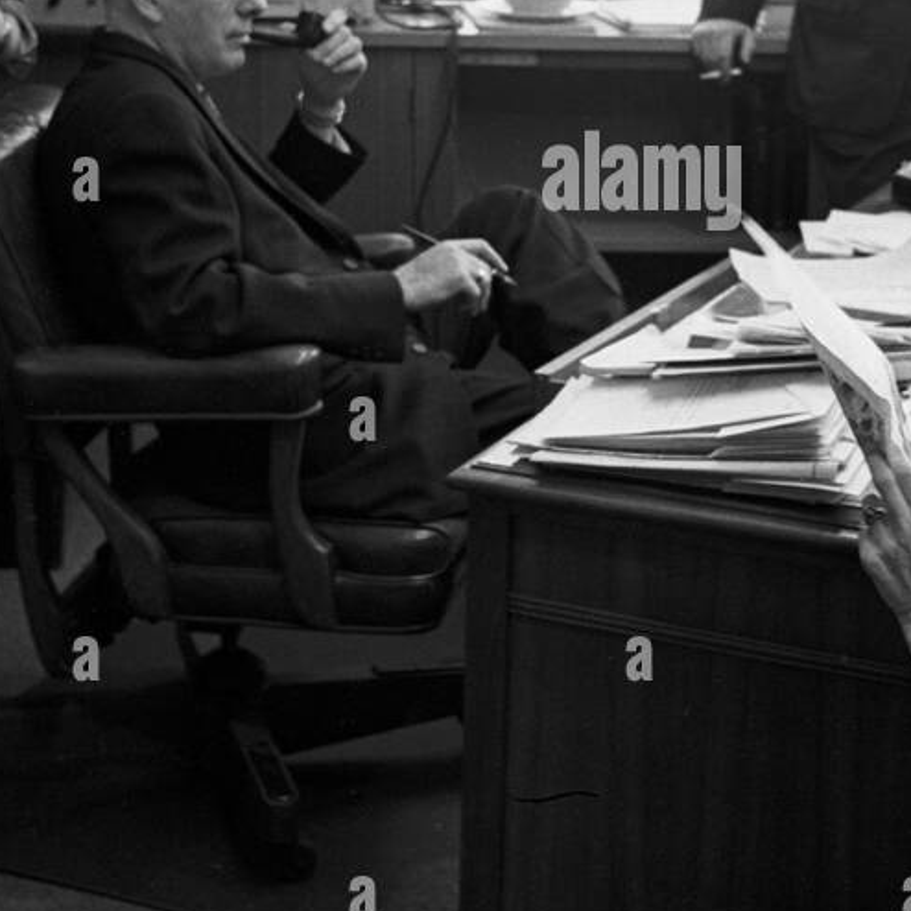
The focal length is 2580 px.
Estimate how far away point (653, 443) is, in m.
2.510
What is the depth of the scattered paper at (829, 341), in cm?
219.9
